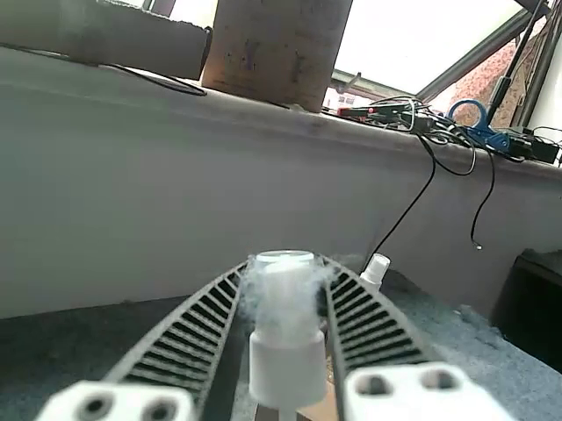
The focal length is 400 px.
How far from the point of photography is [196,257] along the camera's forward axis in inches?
20.19

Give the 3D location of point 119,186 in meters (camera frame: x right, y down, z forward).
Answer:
(-0.173, -0.026, 0.427)

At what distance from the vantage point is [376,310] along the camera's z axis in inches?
4.06

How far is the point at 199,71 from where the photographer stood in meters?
0.424

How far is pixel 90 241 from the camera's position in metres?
0.429

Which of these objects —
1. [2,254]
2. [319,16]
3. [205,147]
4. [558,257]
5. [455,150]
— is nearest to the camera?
[2,254]

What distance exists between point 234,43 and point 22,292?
38.9 centimetres

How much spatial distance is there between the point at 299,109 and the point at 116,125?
24.4 centimetres

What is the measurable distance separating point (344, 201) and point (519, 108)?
1234 millimetres

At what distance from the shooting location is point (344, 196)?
64.0 centimetres

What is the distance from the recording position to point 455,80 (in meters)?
1.680

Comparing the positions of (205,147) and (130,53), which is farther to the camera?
(205,147)

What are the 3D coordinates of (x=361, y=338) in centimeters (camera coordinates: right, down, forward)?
(1.9, 3.1, 9.5)

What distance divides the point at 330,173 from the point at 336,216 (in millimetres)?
79

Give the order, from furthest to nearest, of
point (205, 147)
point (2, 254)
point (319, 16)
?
point (319, 16) > point (205, 147) > point (2, 254)

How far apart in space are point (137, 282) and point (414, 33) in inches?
53.00

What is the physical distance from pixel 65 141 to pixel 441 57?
1.574 m

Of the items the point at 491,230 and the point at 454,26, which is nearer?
the point at 491,230

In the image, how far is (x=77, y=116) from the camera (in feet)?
1.253

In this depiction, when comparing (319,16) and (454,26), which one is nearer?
(319,16)

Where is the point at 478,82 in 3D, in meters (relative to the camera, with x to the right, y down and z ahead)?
(0.835, -0.539, 1.683)

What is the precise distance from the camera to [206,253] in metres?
0.521

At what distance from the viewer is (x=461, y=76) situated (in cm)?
166.6
